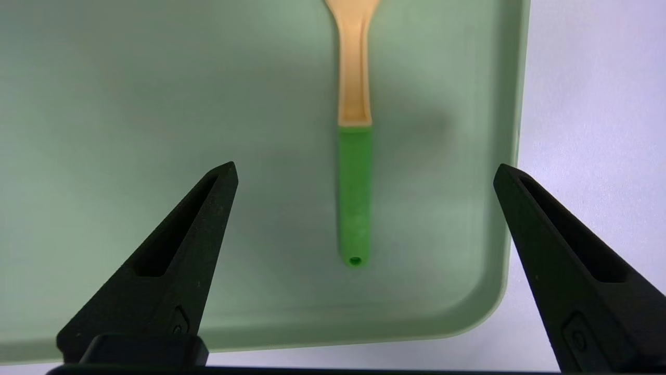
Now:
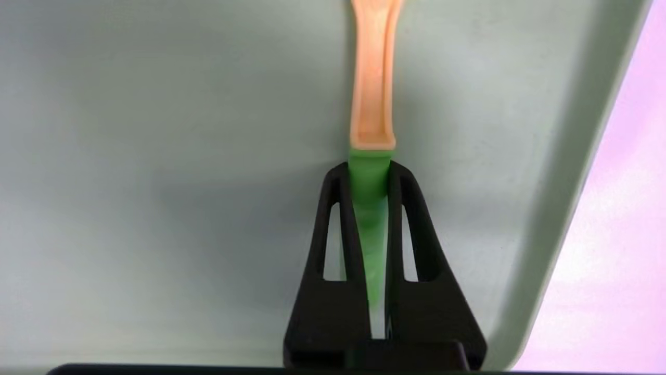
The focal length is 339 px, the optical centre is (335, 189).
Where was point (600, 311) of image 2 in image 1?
hidden
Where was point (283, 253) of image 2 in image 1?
[290, 219]
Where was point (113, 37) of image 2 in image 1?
[151, 70]
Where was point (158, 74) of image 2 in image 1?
[183, 91]
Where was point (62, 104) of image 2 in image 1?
[122, 122]
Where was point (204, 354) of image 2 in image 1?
[240, 313]
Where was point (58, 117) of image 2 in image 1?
[119, 132]
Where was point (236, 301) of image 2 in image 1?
[259, 264]
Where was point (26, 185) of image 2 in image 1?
[102, 185]
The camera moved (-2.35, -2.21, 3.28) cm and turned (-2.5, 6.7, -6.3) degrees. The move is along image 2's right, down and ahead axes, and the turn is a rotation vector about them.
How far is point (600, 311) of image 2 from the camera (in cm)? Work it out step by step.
In image 1: hidden, so can't triangulate
Depth ≈ 15.7 cm
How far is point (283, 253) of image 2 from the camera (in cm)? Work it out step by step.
In image 1: (290, 219)
Lens distortion: small
Corrected for the turn = (290, 219) rotated by (2.5, -6.7, 6.3) degrees = (247, 197)
Disparity in y = 197 - 253 = -56 px
Pixels from centre = 197 - 189 = 8 px
Depth = (focal length × move down - pixels from centre × move ahead) / disparity = (339 × (-2.21) - 8 × 3.28) / (-56) = (-749.19 - 26.24) / (-56) = -775.43 / (-56) = 13.8 cm
